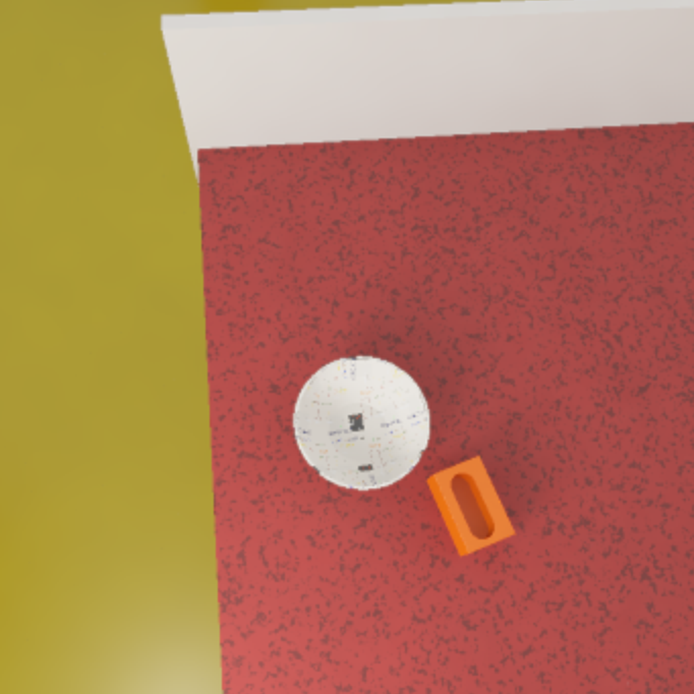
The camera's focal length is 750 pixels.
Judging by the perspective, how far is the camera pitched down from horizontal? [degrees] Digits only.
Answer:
70
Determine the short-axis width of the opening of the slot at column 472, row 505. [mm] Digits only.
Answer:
31
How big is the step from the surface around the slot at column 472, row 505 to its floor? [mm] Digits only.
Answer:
30
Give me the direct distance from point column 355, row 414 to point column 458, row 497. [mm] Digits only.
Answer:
167
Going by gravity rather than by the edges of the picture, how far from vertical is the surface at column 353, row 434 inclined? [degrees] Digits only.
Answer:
90
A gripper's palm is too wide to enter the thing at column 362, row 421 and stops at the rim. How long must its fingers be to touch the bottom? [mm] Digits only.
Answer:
56
